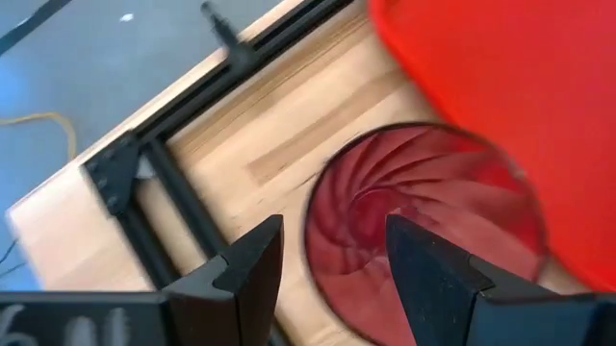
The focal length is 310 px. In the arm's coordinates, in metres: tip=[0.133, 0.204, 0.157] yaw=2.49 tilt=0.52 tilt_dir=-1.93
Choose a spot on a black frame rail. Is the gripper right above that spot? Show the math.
Black frame rail: at (112, 167)
Going straight down, the gripper lands at: (354, 226)
Error right in the picture ≈ -0.224 m
Error up in the picture ≈ 0.055 m
Picture right, in the arm's axes = (cos(yaw), sin(yaw)) = (cos(2.49), sin(2.49)) = (-0.795, 0.606)
Picture up, in the arm's axes = (-sin(yaw), cos(yaw)) = (-0.606, -0.795)
Move = error right * picture right + error up * picture up = -0.224 * (-0.795, 0.606) + 0.055 * (-0.606, -0.795) = (0.145, -0.179) m
Target = tip + move = (0.133, 0.204) + (0.145, -0.179) = (0.278, 0.025) m
Length of the move = sqrt(0.145^2 + (-0.179)^2) = 0.230 m
Lined up (within 0.02 m)? 0.230 >= 0.02, so no
